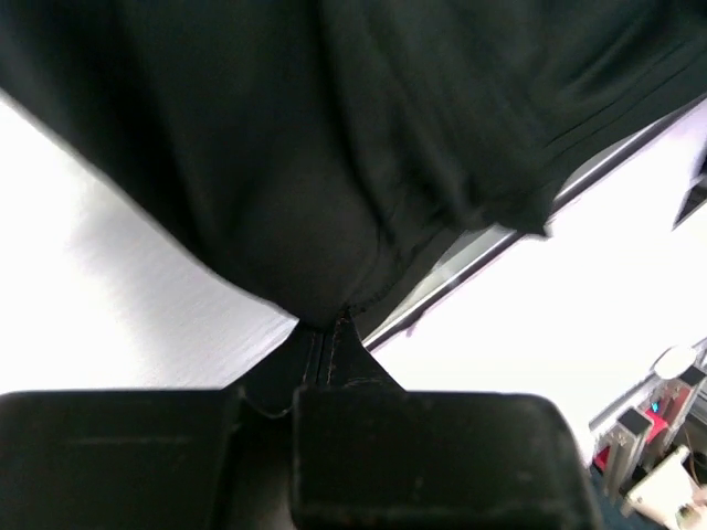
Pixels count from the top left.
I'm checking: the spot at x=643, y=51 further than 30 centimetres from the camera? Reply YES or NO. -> NO.
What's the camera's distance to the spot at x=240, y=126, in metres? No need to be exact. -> 0.12 metres.
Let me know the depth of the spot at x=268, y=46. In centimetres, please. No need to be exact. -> 11 centimetres.
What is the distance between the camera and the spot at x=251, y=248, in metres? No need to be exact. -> 0.14 metres.
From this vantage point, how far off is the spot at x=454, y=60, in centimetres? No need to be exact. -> 14 centimetres.
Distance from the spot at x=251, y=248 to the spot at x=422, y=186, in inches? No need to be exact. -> 3 inches.
